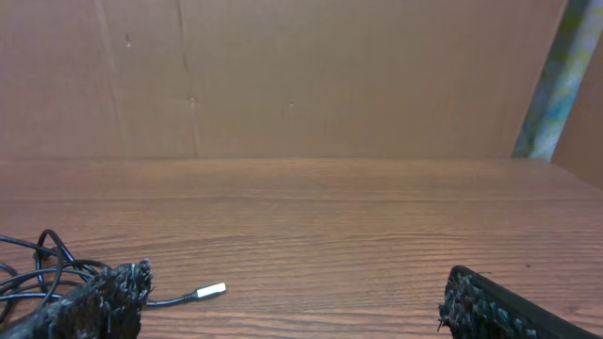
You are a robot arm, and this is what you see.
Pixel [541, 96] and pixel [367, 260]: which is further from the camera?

Pixel [541, 96]

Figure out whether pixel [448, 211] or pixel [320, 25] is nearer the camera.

Pixel [448, 211]

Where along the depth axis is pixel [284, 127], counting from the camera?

24.1 in

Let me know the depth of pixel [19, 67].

21.8 in

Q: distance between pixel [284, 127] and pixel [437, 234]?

13.4 in

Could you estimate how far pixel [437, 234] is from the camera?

16.1 in

